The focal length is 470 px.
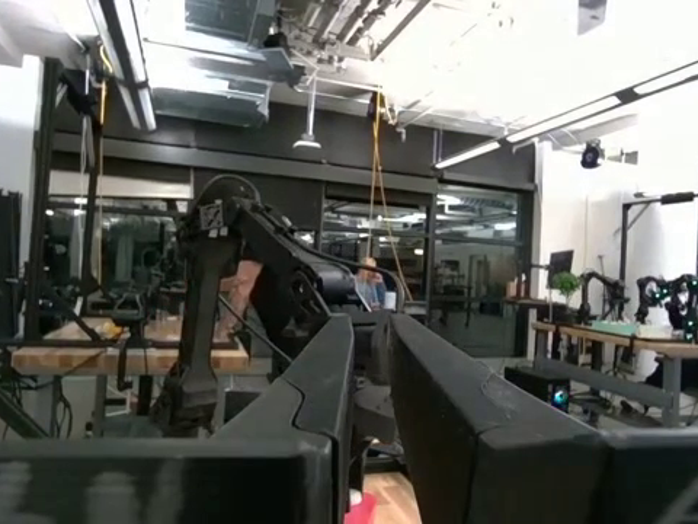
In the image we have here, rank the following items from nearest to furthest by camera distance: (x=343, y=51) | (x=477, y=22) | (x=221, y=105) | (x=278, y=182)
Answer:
(x=477, y=22), (x=343, y=51), (x=221, y=105), (x=278, y=182)

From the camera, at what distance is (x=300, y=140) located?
517.6 cm

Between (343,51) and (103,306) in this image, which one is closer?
(103,306)

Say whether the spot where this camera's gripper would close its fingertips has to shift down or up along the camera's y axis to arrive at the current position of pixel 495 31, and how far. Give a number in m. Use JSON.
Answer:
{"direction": "up", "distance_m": 1.826}

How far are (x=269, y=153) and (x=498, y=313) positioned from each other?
328.2cm

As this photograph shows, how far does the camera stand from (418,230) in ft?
18.30

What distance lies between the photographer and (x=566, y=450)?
44mm

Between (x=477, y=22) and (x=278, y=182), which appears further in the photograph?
(x=278, y=182)

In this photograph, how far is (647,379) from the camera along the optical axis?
132.44 inches

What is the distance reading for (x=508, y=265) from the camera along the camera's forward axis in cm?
585.0

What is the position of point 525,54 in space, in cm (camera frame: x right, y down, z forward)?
(148.3, -174.2, 400.4)

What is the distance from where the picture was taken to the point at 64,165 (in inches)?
185.75

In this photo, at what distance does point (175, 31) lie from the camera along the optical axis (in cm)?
362.7

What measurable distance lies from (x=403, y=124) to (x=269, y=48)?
2.08m

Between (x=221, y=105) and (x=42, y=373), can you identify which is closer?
(x=42, y=373)

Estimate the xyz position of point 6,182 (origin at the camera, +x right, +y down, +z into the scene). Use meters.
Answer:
(-2.629, -0.608, 3.530)

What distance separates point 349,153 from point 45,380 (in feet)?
14.29

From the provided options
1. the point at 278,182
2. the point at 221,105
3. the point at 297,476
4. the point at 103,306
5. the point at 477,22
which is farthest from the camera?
the point at 278,182

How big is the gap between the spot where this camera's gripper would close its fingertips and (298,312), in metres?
0.43

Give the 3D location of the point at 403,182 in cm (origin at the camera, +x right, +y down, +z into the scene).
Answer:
(63.0, -92.3, 555.2)

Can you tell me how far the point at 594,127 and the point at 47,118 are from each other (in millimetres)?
5502

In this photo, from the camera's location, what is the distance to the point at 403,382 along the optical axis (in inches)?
3.83

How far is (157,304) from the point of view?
186.1 cm

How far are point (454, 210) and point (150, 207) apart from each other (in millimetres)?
3455

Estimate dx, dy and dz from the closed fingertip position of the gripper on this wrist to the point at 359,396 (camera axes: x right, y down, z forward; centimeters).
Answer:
(0.5, 13.1, 41.7)

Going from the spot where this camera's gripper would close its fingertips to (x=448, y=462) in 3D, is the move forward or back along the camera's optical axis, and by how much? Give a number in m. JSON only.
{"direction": "back", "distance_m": 0.036}

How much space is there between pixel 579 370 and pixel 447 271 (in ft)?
7.64
